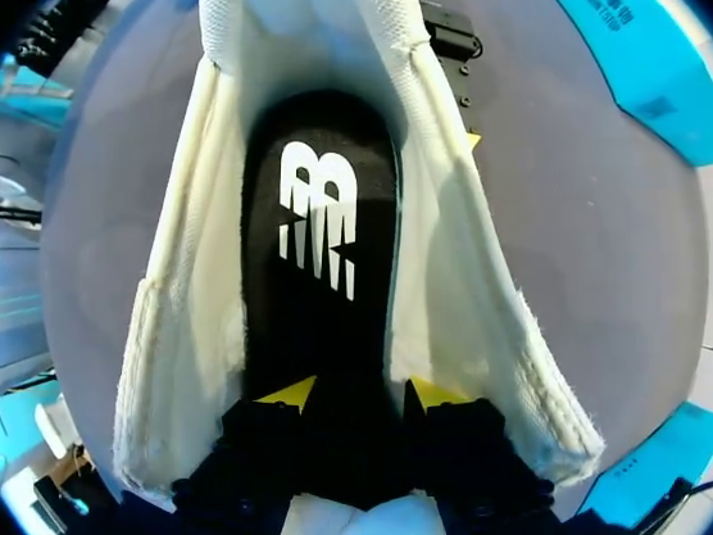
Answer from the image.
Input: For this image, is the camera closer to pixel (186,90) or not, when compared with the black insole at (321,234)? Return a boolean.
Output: false
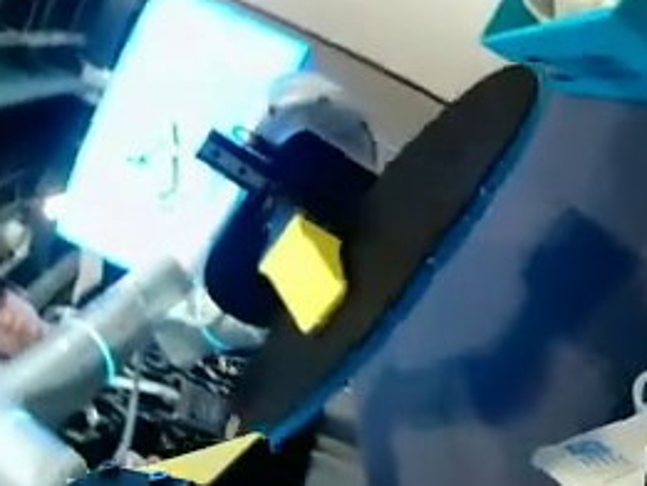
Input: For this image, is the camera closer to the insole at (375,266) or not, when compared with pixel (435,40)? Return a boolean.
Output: true
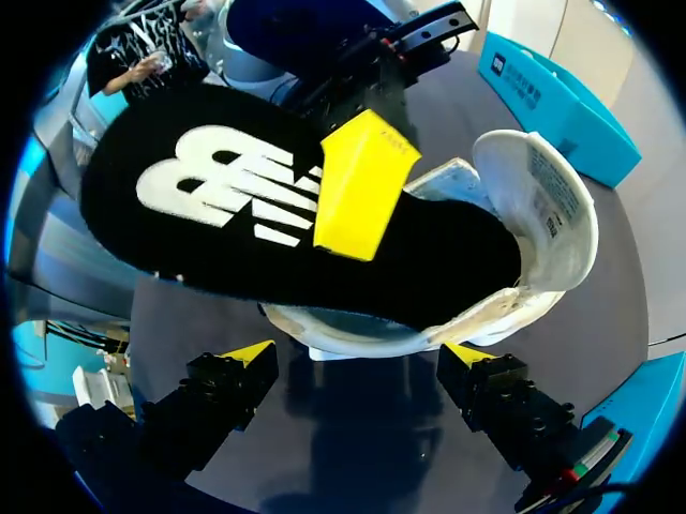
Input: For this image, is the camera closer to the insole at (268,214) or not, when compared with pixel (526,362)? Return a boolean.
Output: true
